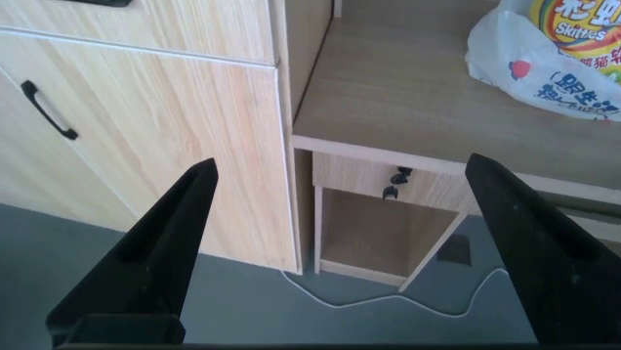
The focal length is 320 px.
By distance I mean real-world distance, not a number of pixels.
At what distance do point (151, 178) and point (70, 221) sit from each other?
861 mm

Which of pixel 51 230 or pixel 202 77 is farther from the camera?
pixel 51 230

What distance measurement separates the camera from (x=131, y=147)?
574 mm

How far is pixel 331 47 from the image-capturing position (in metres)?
0.58

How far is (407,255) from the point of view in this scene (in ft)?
3.10

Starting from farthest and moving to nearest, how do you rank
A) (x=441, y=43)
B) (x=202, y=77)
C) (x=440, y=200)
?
(x=441, y=43)
(x=440, y=200)
(x=202, y=77)

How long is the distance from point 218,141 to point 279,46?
0.652 feet

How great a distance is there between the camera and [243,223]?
0.75 m

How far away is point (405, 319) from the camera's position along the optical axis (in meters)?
0.97

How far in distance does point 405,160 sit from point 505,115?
0.18 meters

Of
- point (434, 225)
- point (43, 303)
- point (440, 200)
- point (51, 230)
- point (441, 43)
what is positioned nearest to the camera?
point (440, 200)

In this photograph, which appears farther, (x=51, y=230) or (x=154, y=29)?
(x=51, y=230)

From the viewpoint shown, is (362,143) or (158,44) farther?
(362,143)

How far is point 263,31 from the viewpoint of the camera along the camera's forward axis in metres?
0.34

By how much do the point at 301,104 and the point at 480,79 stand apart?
0.969ft

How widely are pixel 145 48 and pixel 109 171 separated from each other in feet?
1.29

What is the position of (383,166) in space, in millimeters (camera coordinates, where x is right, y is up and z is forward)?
(112, 12, 490)

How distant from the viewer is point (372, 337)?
37.17 inches

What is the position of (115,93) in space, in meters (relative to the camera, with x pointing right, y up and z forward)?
(-0.282, 0.118, 0.463)

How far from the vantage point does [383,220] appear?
101.2 centimetres

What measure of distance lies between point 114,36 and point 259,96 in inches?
7.26

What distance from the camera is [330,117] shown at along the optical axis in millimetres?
478

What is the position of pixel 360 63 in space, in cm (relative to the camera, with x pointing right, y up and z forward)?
(8.7, 19.2, 55.2)
